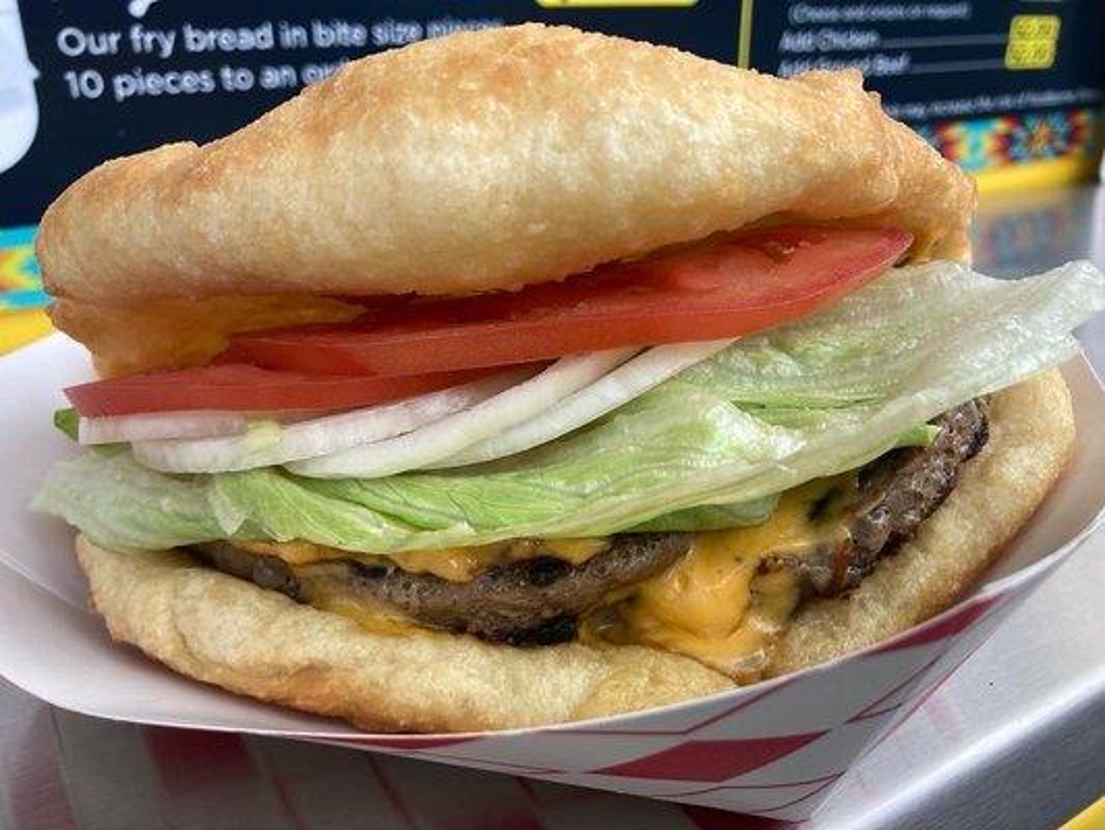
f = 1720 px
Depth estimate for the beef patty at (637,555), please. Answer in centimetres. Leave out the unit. 23.7
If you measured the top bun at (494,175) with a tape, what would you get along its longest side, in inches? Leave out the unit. 4.6
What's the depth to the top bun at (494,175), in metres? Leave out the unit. 0.216
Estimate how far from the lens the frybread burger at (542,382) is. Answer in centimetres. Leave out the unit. 23.8
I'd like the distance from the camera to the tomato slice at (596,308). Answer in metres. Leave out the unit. 0.234
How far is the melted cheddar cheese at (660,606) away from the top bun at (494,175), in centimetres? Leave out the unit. 6.6
